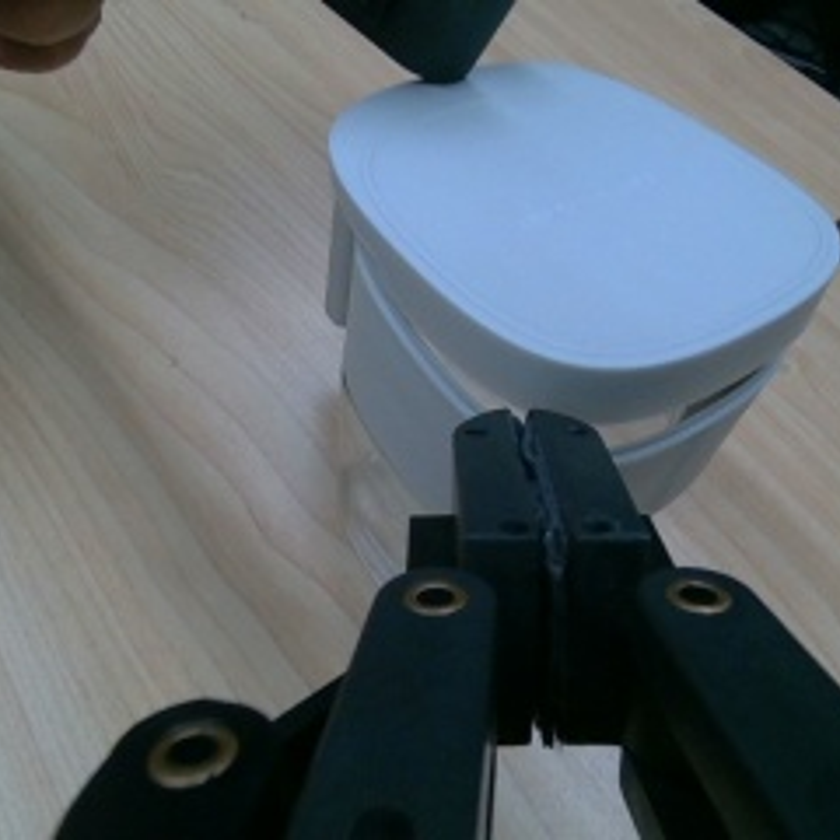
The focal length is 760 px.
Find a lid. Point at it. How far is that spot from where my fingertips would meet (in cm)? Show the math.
Where the fingertips would meet: pixel (513, 478), depth: about 11.2 cm
Lid: pixel (600, 257), depth: about 13.0 cm
Ahead = object depth - fingertip depth = 13.0 - 11.2 = 1.8 cm
Right of the fingertips: about 1.6 cm
Down from the fingertips: about -3.6 cm
Straight-line distance = sqrt(ahead^2 + right^2 + down^2) = sqrt(1.8^2 + 1.6^2 + (-3.6)^2) = 4.3 cm
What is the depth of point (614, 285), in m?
0.127
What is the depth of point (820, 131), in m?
0.373
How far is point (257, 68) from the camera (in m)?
0.331
